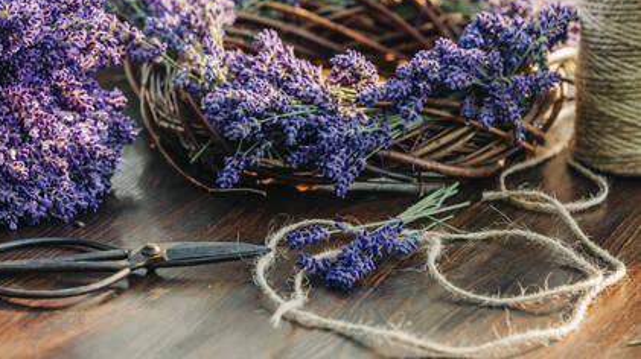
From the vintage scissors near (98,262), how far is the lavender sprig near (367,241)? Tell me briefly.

The distance is about 149 millimetres.

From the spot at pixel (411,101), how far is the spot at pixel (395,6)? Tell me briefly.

The distance is about 232 millimetres.

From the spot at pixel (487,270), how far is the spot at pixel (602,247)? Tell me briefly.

The distance is about 73 millimetres.

